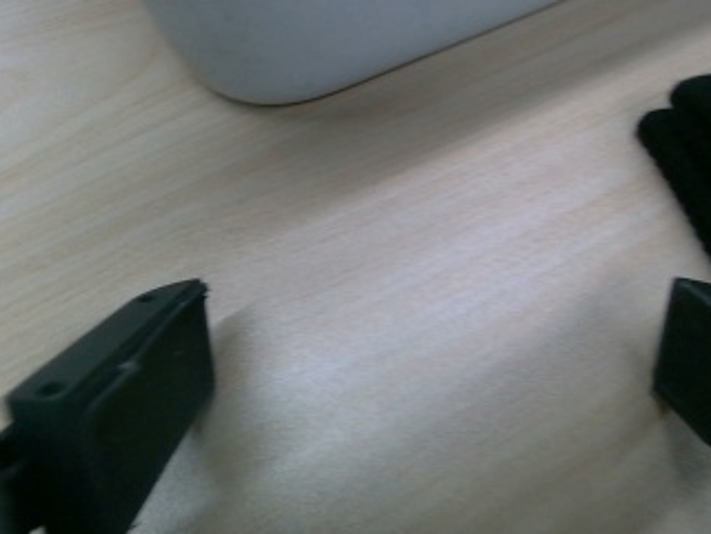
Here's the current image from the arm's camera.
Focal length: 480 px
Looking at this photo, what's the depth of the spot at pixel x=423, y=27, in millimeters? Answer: 115
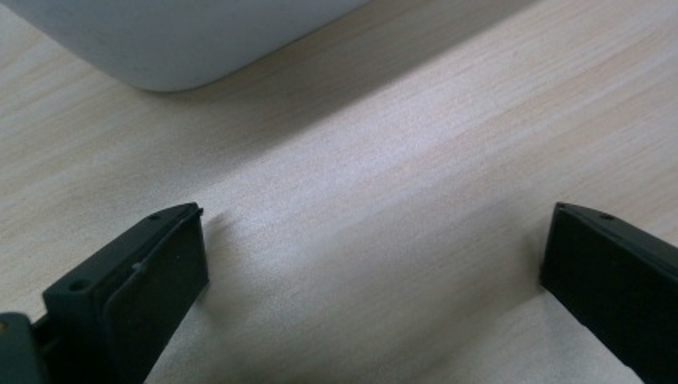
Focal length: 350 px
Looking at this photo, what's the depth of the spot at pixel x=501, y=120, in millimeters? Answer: 106
